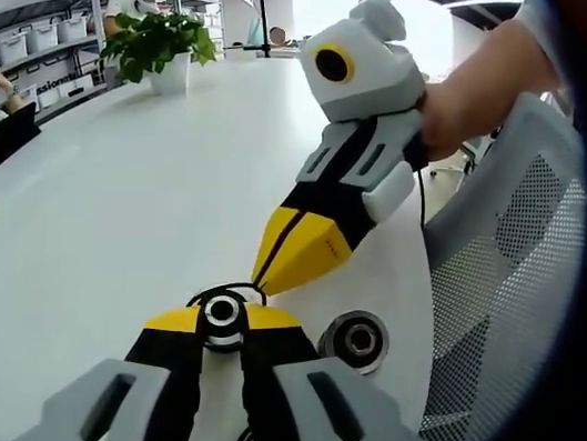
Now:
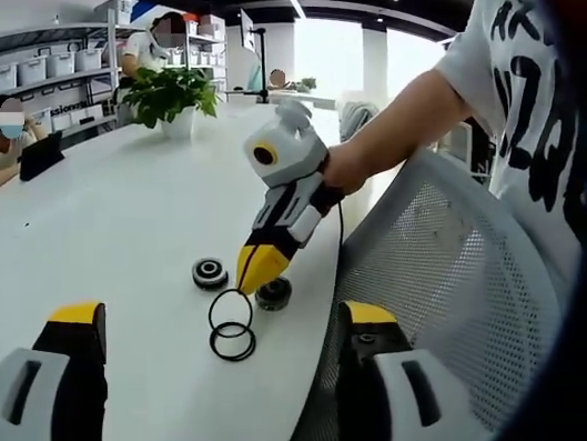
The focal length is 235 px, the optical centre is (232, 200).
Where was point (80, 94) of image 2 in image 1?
[68, 67]
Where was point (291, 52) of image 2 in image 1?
[290, 11]
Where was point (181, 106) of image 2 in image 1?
[171, 52]
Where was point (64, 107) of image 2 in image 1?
[52, 82]
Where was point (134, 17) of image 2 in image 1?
out of view
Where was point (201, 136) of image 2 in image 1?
[198, 89]
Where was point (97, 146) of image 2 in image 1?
[78, 113]
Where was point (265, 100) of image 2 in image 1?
[267, 54]
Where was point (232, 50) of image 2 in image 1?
[228, 10]
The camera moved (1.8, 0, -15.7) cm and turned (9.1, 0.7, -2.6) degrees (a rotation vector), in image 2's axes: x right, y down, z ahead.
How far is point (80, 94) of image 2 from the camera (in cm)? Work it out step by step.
Same point in image 1: (68, 67)
Lens distortion: too large to triangulate
Depth ≈ 226.9 cm
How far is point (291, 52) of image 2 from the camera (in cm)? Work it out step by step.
Same point in image 1: (290, 11)
Lens distortion: too large to triangulate
Depth ≈ 447.5 cm
